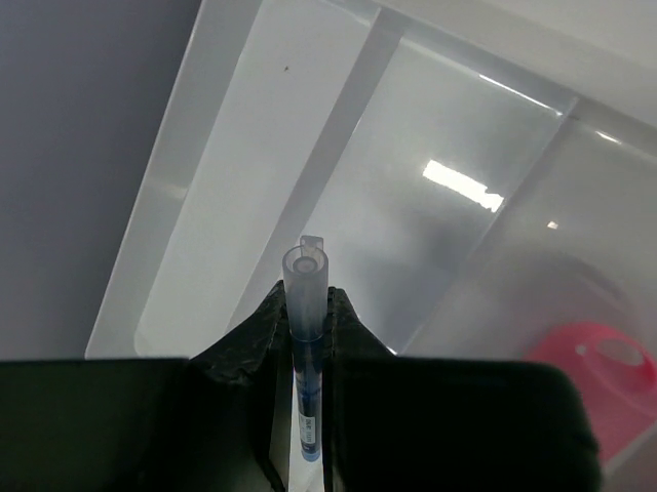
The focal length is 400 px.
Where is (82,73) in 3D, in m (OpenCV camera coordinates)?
(-0.134, -0.096, 0.216)

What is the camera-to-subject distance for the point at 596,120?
154 mm

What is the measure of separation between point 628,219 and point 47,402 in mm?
189

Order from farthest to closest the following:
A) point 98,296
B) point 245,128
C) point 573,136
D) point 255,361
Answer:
point 98,296 → point 245,128 → point 573,136 → point 255,361

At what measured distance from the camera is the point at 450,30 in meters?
0.17

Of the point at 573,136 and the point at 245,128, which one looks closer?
the point at 573,136

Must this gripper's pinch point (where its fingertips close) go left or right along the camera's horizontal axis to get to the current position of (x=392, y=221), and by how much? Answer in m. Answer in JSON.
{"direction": "right", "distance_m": 0.037}

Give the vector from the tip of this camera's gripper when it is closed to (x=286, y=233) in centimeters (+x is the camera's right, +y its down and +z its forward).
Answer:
(-1.7, -2.6, 7.0)

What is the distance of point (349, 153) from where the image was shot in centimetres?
20.2

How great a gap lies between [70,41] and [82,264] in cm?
15.0

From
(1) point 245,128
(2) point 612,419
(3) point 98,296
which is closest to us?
(2) point 612,419

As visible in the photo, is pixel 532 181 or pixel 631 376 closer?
pixel 631 376

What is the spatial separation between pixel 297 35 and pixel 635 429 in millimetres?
222

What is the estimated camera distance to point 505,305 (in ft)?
0.59

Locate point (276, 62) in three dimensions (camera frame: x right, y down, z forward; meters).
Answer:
(-0.027, -0.099, 0.211)

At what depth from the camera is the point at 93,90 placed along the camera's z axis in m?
0.23

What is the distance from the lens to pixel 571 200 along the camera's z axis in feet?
0.54

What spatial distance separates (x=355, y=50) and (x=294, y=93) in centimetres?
3.8

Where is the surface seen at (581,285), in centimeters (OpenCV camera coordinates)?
(10.6, 1.5, 16.7)

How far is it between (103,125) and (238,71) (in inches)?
3.63

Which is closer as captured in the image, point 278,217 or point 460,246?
point 460,246

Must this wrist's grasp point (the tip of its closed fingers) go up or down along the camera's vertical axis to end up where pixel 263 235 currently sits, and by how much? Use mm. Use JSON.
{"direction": "up", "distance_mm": 25}

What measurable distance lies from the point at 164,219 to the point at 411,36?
0.17 meters

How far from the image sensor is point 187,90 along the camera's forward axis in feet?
0.68

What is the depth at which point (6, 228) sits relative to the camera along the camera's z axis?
0.752ft

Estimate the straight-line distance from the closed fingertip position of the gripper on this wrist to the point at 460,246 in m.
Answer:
0.08

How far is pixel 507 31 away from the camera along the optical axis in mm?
160
